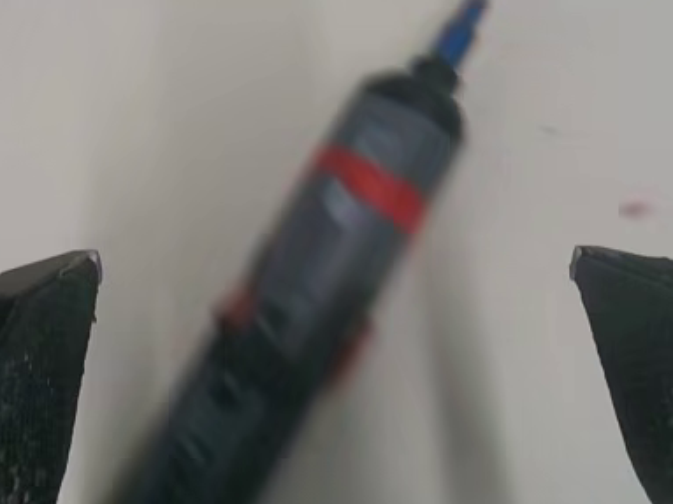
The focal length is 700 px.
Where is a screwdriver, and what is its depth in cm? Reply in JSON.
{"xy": [294, 320], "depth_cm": 15.8}
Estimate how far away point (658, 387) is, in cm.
8.0
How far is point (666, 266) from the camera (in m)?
0.084
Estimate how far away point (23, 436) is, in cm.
7.3
